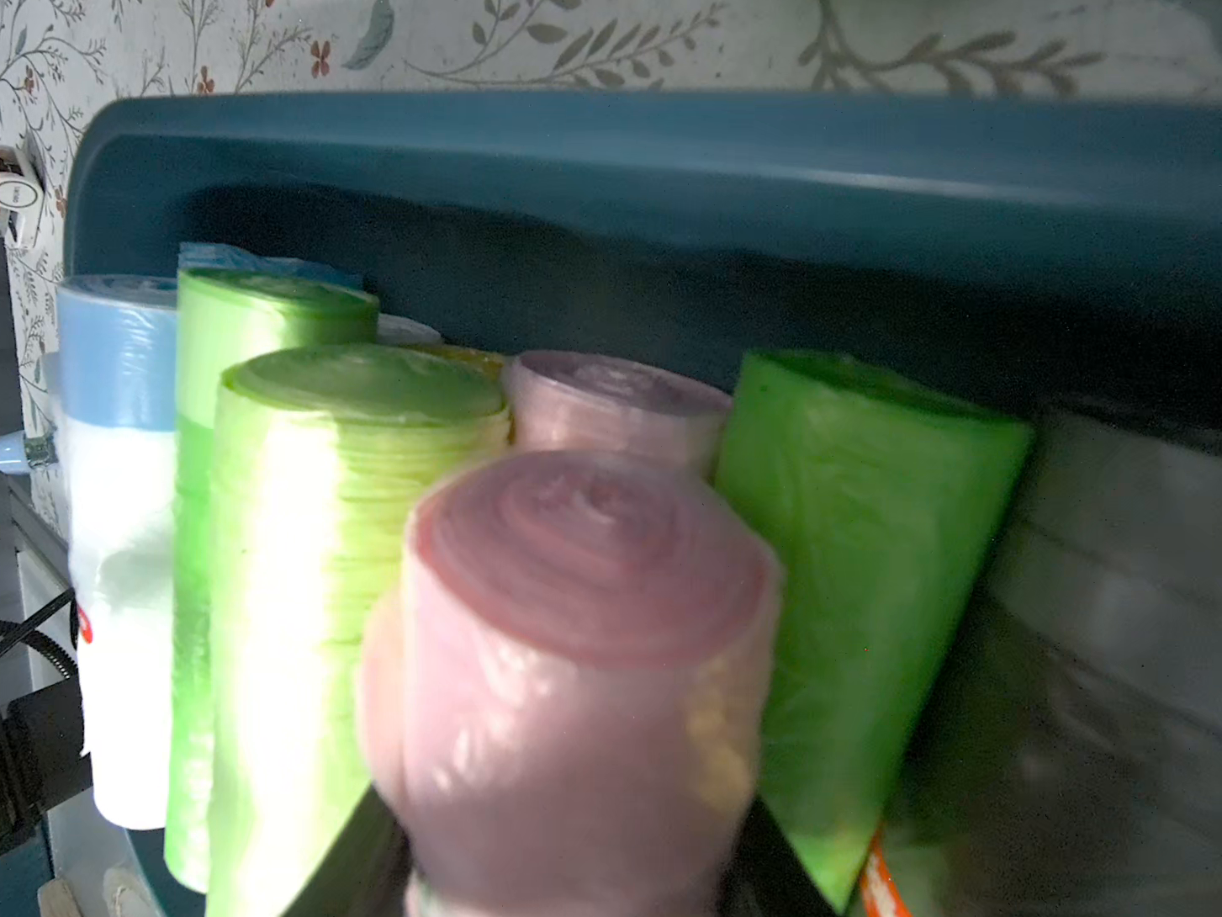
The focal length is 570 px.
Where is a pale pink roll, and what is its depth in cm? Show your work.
Position in the image: (589, 402)
Edges: (509, 394), (722, 427)
Size in the image = √((722 − 509)² + (427 − 394)²) = 216 px
True size ≈ 3.9 cm
Depth = focal length × true size / size in the image = 570 × 3.9 / 216 = 10.3 cm
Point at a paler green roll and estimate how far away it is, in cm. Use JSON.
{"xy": [870, 472], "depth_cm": 8.0}
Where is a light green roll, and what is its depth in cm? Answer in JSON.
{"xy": [343, 423], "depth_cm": 8.2}
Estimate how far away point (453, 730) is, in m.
0.062
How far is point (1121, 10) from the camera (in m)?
0.090
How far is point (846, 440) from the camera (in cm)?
8.1
